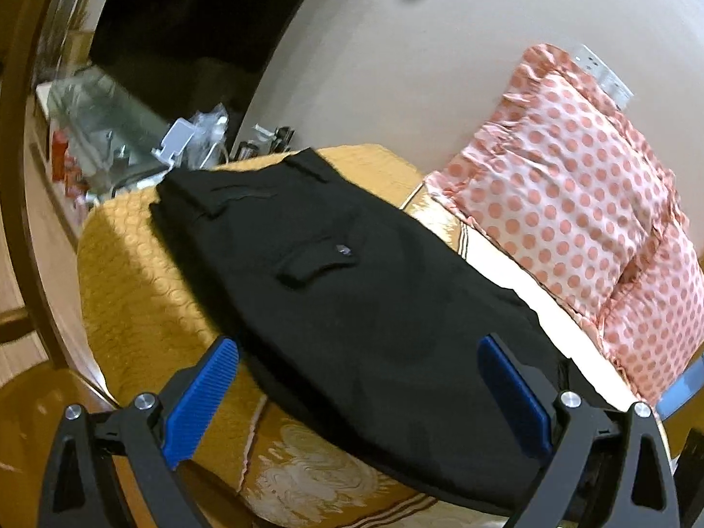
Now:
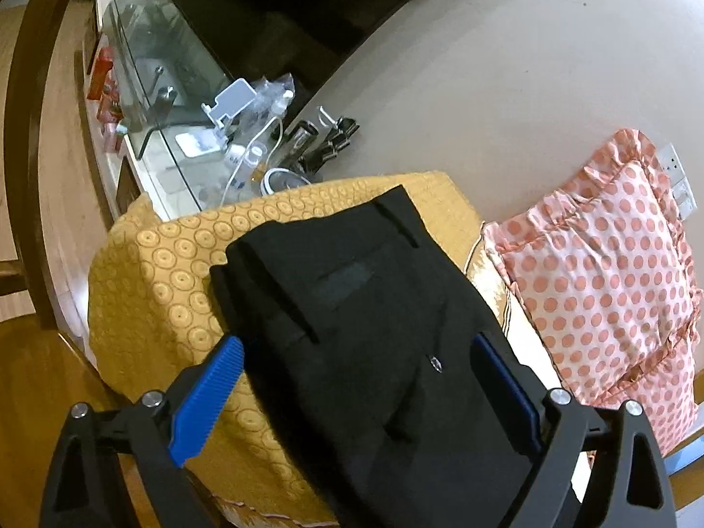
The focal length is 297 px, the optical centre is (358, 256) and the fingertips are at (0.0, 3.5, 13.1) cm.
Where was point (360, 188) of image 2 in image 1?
[274, 158]
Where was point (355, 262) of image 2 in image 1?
[258, 189]
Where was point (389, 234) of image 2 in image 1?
[295, 176]
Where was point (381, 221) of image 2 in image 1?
[286, 170]
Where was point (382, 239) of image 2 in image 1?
[287, 178]
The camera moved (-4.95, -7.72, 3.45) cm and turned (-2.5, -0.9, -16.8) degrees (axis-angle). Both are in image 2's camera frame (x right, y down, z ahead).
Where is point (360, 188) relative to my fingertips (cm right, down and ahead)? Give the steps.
Match in image 1: (274, 158)
Lens distortion: too large to triangulate
Depth ≈ 25.9 cm
Right of the camera ≈ 0.2 cm
Down from the camera ≈ -6.1 cm
Offset = (right, down, depth) - fingertips = (0.2, -6.1, 25.9) - (0.0, 3.5, 13.1) = (0.2, -9.6, 12.8) cm
Would the fingertips close on that exact spot? no
